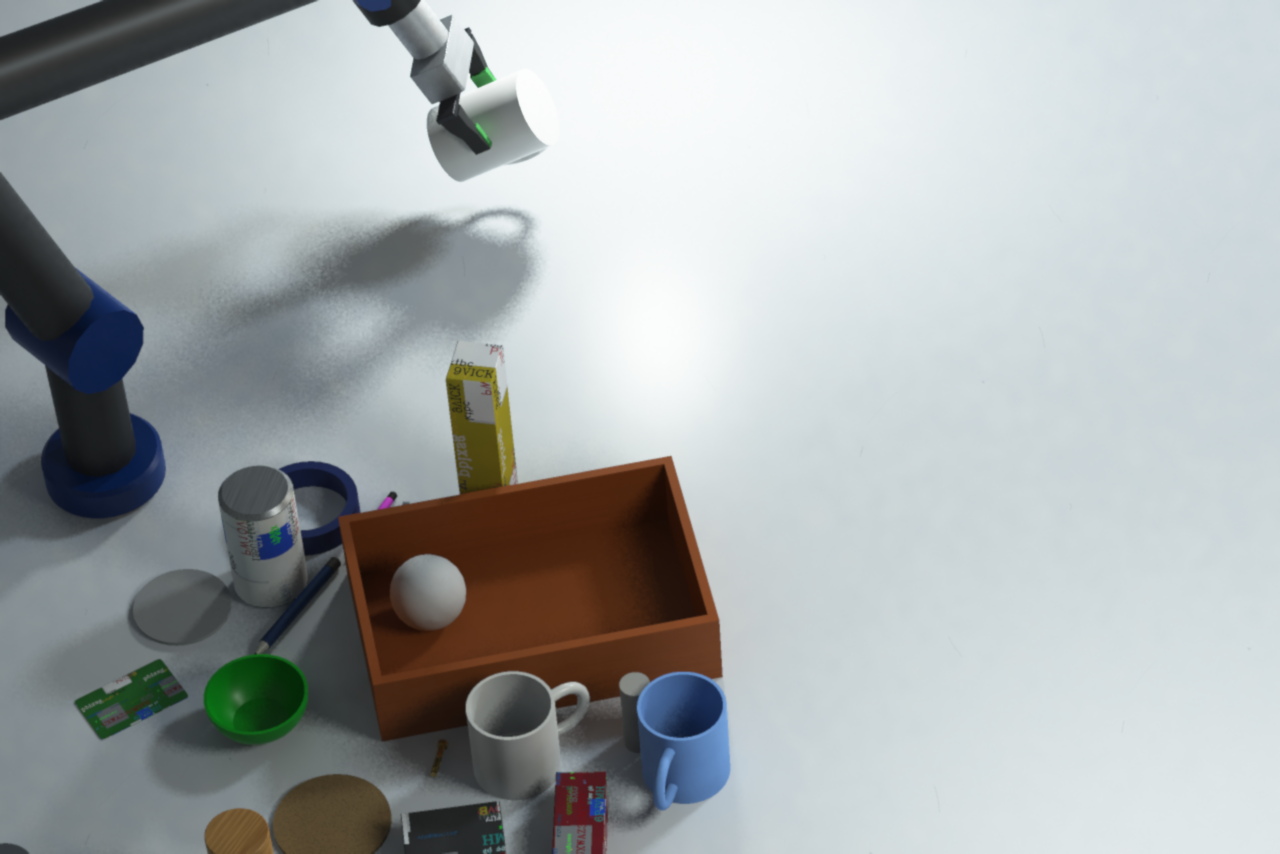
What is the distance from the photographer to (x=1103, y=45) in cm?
409.4

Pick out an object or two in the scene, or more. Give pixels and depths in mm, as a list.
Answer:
- mug (683,738): 3391 mm
- ball (427,592): 3549 mm

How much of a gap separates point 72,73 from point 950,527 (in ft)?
2.87

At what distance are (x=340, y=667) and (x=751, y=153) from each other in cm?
74.5

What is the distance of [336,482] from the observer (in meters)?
3.71

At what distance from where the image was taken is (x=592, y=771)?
3.43 meters

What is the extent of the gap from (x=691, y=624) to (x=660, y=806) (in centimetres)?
17.4

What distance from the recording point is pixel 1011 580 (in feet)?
11.83

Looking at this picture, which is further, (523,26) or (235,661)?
(523,26)

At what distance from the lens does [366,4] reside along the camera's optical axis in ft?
12.25

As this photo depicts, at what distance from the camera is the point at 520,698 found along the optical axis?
11.405 ft

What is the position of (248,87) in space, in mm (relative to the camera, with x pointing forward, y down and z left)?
(4118, -342, 394)

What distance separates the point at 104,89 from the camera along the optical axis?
162.50 inches

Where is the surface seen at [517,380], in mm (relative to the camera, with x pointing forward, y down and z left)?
(3809, -43, 114)

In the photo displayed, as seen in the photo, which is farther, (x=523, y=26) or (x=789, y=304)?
(x=523, y=26)

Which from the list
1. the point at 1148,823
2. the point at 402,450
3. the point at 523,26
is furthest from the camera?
the point at 523,26

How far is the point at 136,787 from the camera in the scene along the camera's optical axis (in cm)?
349.3

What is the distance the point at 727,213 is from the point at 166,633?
28.43 inches
